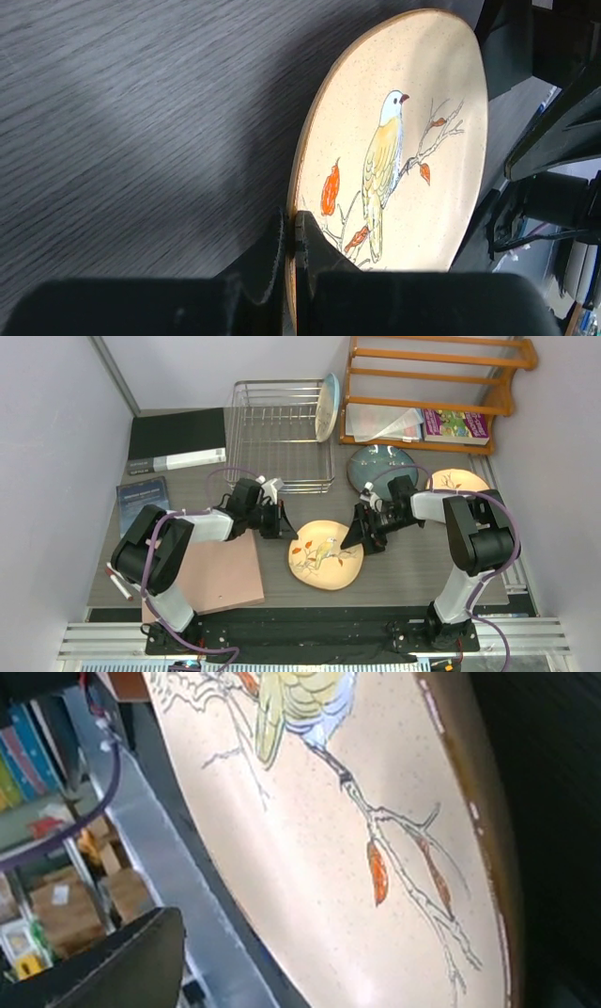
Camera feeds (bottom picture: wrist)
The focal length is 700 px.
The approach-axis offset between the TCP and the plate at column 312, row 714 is 5.2cm.
